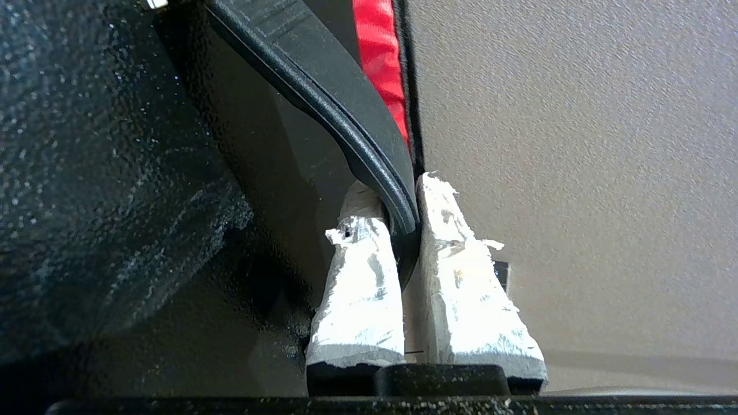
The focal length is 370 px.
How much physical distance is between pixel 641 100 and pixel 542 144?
0.061 m

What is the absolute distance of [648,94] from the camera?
0.735 feet

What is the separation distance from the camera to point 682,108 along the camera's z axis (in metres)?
0.226

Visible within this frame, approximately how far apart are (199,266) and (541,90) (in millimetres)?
225

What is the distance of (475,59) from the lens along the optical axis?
0.236 meters

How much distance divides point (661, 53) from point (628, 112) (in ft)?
0.117

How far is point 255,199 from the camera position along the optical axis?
0.363 feet

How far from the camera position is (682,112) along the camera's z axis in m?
0.227

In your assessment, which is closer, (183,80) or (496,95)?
(183,80)

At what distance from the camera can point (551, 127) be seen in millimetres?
245

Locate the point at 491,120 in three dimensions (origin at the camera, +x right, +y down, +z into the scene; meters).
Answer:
(0.082, -0.060, 0.252)

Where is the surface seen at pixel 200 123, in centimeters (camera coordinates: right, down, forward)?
(-4.2, -2.1, 9.0)

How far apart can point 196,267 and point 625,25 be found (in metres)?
0.253

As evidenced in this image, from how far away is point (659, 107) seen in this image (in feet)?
0.743

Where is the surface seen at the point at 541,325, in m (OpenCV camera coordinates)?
(0.149, 0.102, 0.324)

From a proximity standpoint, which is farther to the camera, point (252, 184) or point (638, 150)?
point (638, 150)

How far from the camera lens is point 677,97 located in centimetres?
22.4

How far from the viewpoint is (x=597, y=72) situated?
0.735 feet

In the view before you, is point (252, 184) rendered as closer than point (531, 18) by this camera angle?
Yes
